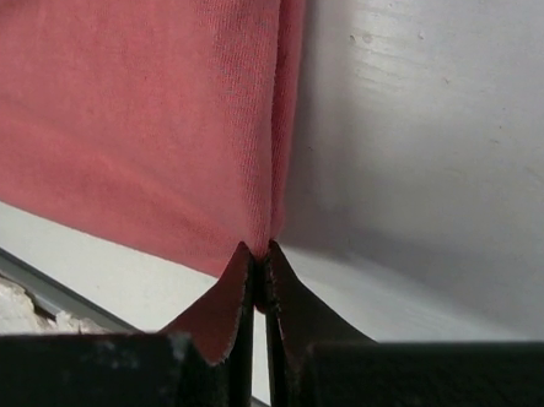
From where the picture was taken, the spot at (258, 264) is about 13.9 cm away.
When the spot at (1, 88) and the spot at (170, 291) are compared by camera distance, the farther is the spot at (170, 291).
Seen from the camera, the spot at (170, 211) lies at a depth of 16.0 cm.
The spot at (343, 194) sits 15.0 cm from the camera.
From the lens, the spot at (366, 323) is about 17.0 cm away.
